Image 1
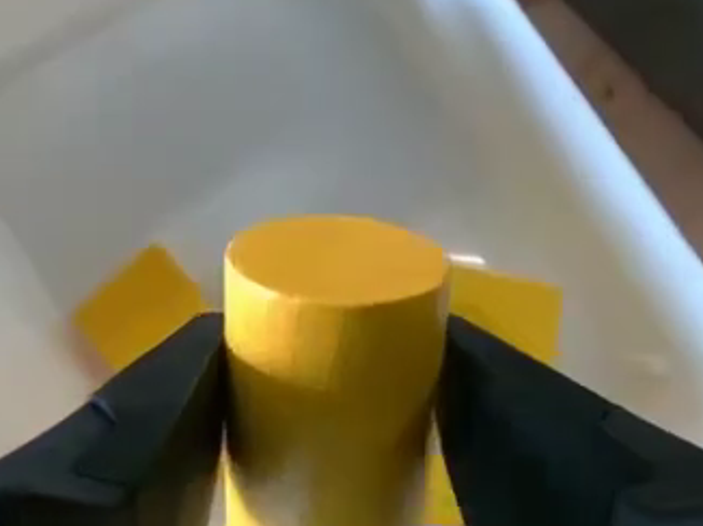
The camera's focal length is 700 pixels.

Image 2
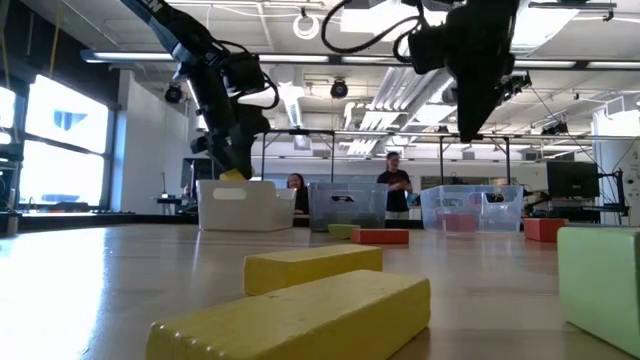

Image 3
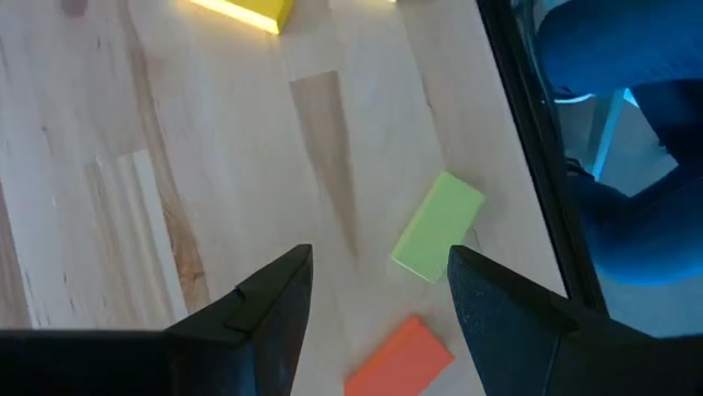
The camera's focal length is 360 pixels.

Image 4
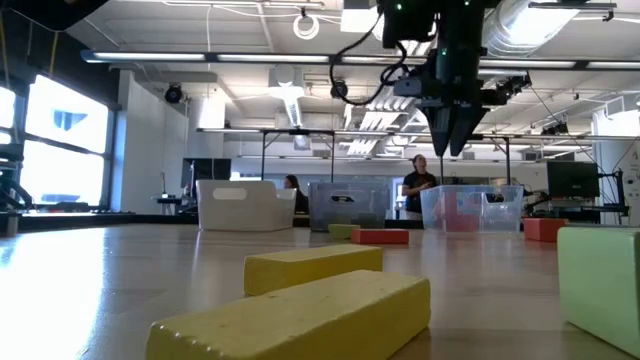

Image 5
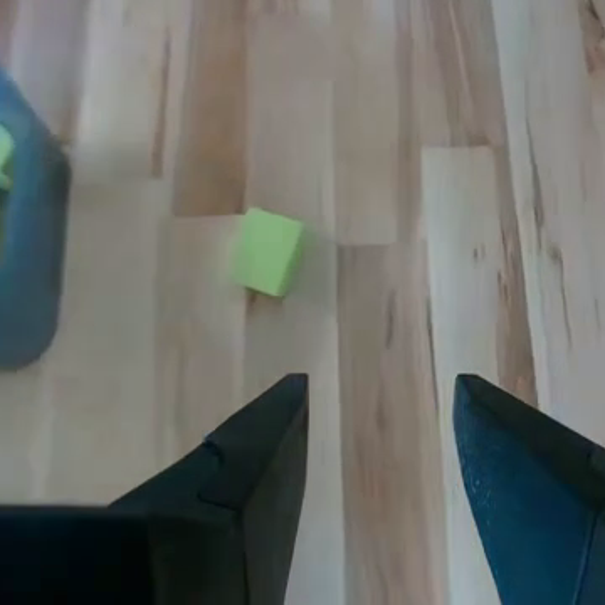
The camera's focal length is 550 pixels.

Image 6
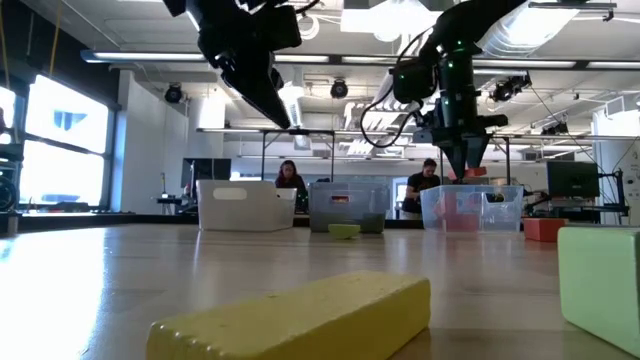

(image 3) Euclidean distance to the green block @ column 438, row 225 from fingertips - 11.0 cm
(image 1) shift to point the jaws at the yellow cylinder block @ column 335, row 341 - 0.3 cm left, 1.5 cm up
